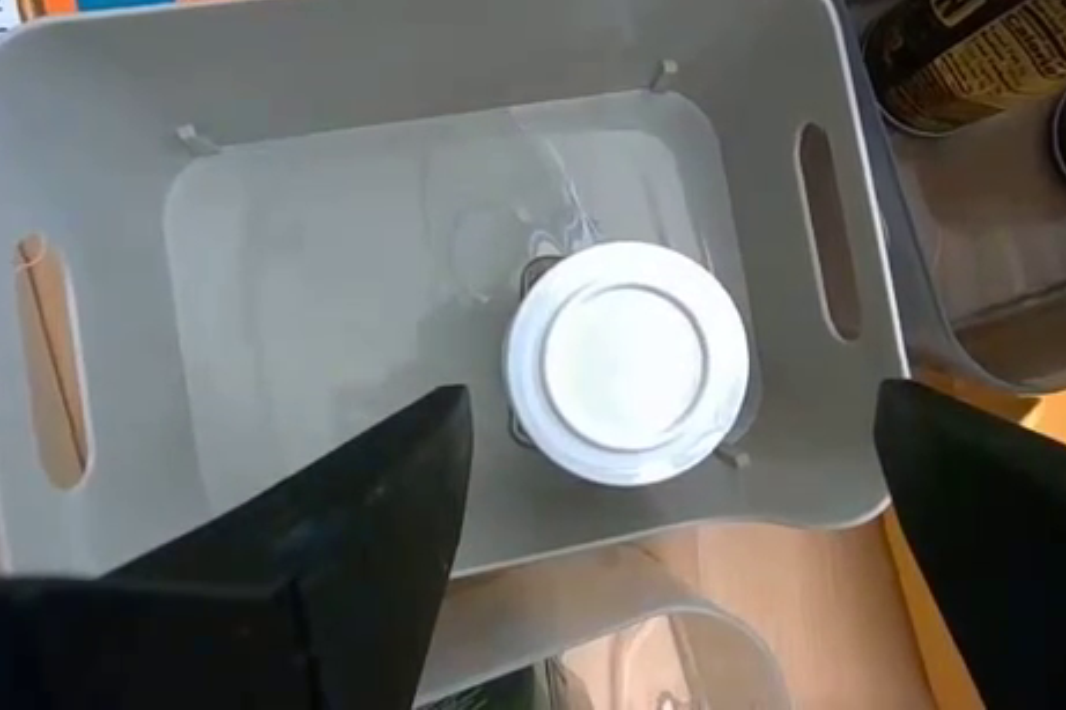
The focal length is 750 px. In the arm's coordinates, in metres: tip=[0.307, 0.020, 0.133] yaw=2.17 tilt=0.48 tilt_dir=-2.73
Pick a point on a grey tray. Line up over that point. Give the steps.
Grey tray: at (70, 132)
Where the gripper would land: (636, 411)
Gap right in the picture ≈ -0.130 m
Gap up in the picture ≈ 0.065 m
Picture right, in the arm's axes = (cos(yaw), sin(yaw)) = (cos(2.17), sin(2.17)) = (-0.564, 0.826)
Picture up, in the arm's axes = (-sin(yaw), cos(yaw)) = (-0.826, -0.564)
Move = gap right * picture right + gap up * picture up = -0.130 * (-0.564, 0.826) + 0.065 * (-0.826, -0.564) = (0.020, -0.144) m
New position = tip + move = (0.307, 0.020) + (0.020, -0.144) = (0.327, -0.124) m
Distance to move = sqrt(0.020^2 + (-0.144)^2) = 0.145 m
Lined up before the move (within 0.02 m)? 0.145 >= 0.02, so no
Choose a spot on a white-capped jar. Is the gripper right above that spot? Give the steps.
White-capped jar: at (625, 361)
Where the gripper would land: (636, 411)
Gap right in the picture ≈ -0.002 m
Gap up in the picture ≈ 0.009 m
Picture right, in the arm's axes = (cos(yaw), sin(yaw)) = (cos(2.17), sin(2.17)) = (-0.564, 0.826)
Picture up, in the arm's axes = (-sin(yaw), cos(yaw)) = (-0.826, -0.564)
Move = gap right * picture right + gap up * picture up = -0.002 * (-0.564, 0.826) + 0.009 * (-0.826, -0.564) = (-0.006, -0.007) m
New position = tip + move = (0.307, 0.020) + (-0.006, -0.007) = (0.301, 0.013) m
Distance to move = sqrt((-0.006)^2 + (-0.007)^2) = 0.009 m
Lined up (within 0.02 m)? 0.009 < 0.02, so yes
